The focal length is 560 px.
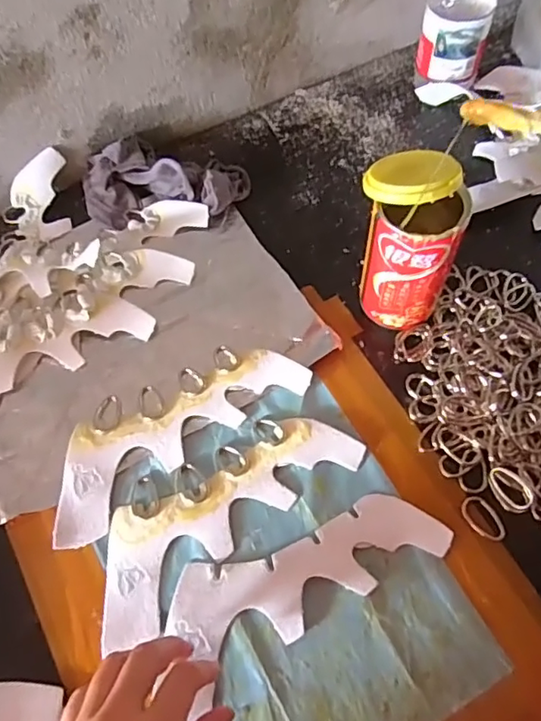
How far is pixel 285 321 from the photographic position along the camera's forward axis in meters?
0.478

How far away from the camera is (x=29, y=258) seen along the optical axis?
1.671ft

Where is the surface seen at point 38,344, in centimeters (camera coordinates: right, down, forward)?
(-19.3, -1.3, 46.9)

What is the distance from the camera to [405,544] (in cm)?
39.1

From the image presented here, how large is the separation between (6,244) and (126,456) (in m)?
0.246

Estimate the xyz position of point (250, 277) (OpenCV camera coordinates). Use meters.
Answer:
(-0.018, -0.074, 0.501)

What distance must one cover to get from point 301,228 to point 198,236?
0.096m

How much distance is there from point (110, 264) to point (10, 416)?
15.5cm

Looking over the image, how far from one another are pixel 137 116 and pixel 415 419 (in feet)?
1.278

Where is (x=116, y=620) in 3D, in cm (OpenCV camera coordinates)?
(-10.3, 17.4, 37.6)

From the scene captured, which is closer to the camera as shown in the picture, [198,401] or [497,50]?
[198,401]

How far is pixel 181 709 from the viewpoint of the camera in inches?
11.27

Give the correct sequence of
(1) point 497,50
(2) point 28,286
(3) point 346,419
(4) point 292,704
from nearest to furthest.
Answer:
(4) point 292,704 → (3) point 346,419 → (2) point 28,286 → (1) point 497,50

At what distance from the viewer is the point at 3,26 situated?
0.430m

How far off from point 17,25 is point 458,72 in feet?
1.319

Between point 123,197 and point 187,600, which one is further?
point 123,197

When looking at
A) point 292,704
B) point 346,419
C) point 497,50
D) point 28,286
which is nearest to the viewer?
point 292,704

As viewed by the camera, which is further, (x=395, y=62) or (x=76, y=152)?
(x=395, y=62)

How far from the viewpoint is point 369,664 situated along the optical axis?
0.359m

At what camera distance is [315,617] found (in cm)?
37.2

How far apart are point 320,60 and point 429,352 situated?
0.350 m

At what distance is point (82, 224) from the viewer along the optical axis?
1.752ft

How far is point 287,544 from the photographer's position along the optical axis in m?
0.393
